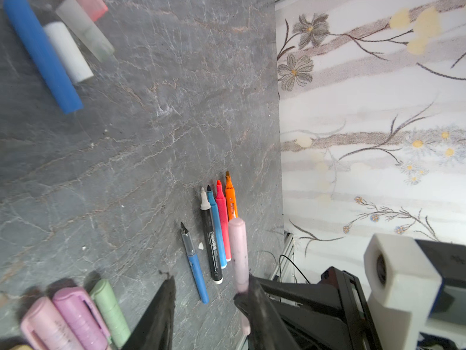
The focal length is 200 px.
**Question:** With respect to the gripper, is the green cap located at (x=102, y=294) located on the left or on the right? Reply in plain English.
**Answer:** Left, judging by the image.

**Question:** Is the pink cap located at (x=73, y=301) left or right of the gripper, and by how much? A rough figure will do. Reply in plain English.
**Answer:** Just about 9 centimetres left.

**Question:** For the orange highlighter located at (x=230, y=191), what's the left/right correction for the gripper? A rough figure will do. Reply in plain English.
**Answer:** About 3 centimetres right, I think.

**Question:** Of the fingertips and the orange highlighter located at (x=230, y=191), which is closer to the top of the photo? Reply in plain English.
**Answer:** The orange highlighter located at (x=230, y=191) is closer to the top edge than the fingertips.

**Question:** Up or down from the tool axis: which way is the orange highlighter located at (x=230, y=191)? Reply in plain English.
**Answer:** In the gripper frame, the vertical direction toward the orange highlighter located at (x=230, y=191) is down.

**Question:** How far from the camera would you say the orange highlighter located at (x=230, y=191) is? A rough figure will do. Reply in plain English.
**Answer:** The camera is 31 centimetres from the orange highlighter located at (x=230, y=191).

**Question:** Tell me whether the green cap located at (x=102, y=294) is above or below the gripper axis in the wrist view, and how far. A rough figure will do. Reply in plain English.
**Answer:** Should be 5 centimetres down.

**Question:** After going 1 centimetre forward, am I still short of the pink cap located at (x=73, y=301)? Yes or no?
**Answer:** Yes.

